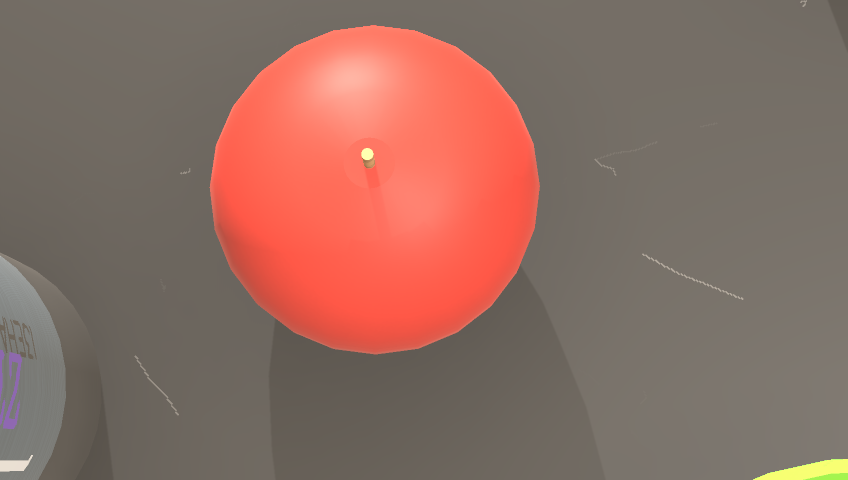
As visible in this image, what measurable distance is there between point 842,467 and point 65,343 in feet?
0.583

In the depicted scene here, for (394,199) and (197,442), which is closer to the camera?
(394,199)

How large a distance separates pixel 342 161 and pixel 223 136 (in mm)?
36

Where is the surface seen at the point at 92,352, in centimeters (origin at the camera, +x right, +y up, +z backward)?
(-8.3, -2.8, -40.5)

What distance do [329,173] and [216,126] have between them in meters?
0.081

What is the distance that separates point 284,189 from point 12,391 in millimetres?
71

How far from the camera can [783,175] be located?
0.415m

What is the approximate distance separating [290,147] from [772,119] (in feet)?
0.451

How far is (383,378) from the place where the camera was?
1.340ft

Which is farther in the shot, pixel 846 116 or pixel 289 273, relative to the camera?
pixel 846 116

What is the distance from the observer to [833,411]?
0.407m

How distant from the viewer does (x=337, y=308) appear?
1.158 ft

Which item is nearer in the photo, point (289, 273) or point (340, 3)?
point (289, 273)

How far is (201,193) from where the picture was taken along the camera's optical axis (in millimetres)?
415

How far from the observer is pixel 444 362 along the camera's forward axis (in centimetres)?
40.9

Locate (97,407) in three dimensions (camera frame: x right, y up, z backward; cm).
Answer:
(-8.1, -4.2, -40.4)

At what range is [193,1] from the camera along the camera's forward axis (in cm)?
42.2

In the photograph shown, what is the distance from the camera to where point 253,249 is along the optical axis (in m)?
0.355

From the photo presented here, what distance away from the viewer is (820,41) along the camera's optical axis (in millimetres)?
419

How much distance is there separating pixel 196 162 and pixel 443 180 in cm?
9.4

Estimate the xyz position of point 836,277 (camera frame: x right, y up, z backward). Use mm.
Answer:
(105, -10, -411)
